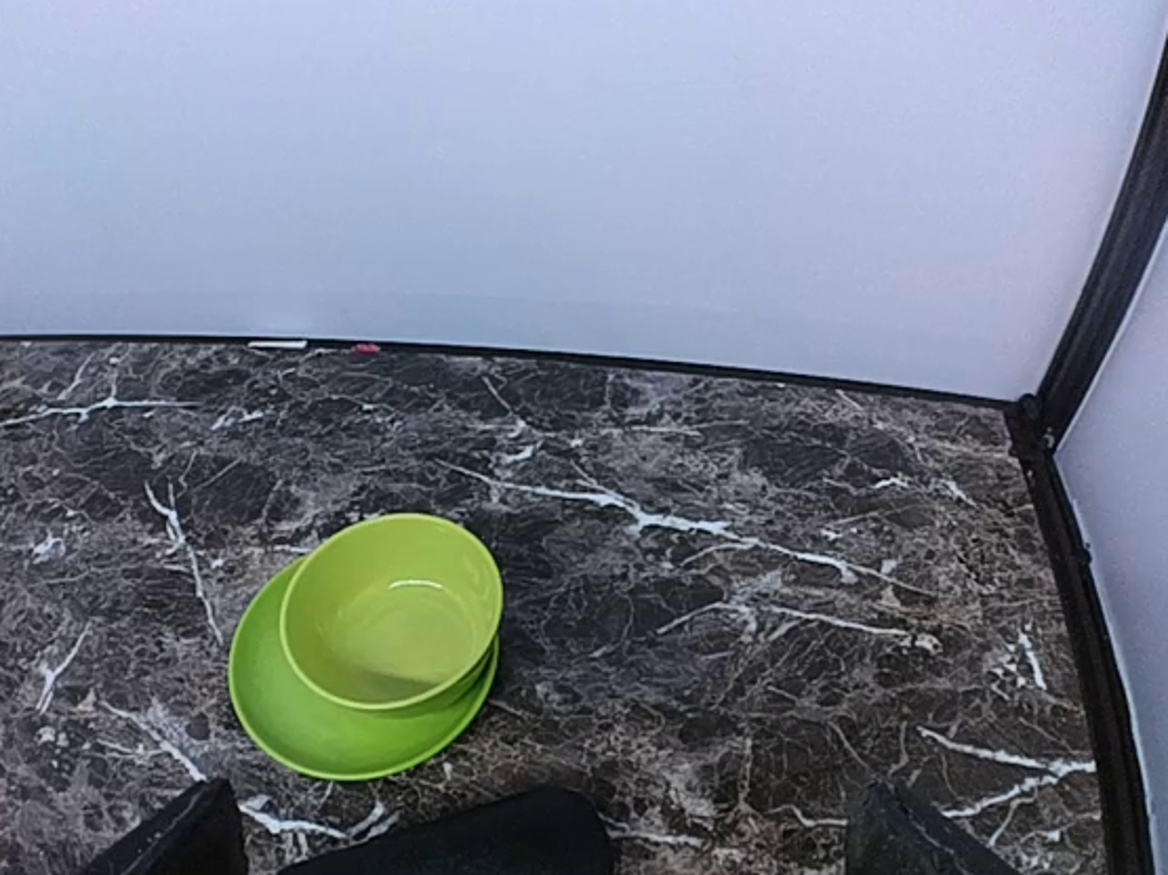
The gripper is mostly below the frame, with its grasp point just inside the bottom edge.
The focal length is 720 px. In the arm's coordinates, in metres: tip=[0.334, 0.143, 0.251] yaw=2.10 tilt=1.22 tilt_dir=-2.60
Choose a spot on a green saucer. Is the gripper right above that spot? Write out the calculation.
Green saucer: pixel (320, 739)
Going straight down, the gripper lands: below the image
Offset right in the image ≈ -0.125 m
Offset up in the image ≈ 0.114 m
Image right, in the arm's axes = (cos(yaw), sin(yaw)) = (cos(2.10), sin(2.10)) = (-0.505, 0.863)
Image up, in the arm's axes = (-sin(yaw), cos(yaw)) = (-0.863, -0.505)
Move = offset right × image right + offset up × image up = -0.125 × (-0.505, 0.863) + 0.114 × (-0.863, -0.505) = (-0.035, -0.165) m
Target = tip + move = (0.334, 0.143) + (-0.035, -0.165) = (0.299, -0.022) m
Length of the move = √((-0.035)² + (-0.165)²) = 0.169 m
Lined up (within 0.02 m)? 0.169 ≥ 0.02, so no
